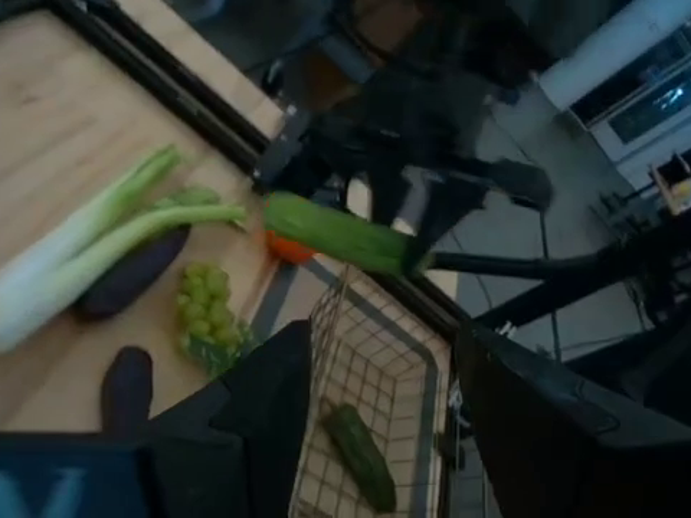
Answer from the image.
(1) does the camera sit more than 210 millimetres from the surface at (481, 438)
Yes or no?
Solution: No
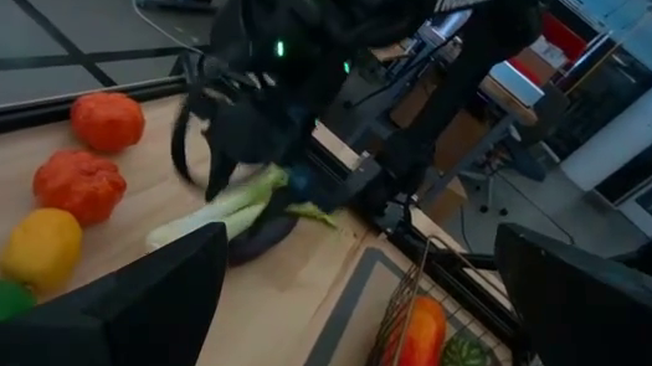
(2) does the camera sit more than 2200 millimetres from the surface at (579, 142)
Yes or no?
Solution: Yes
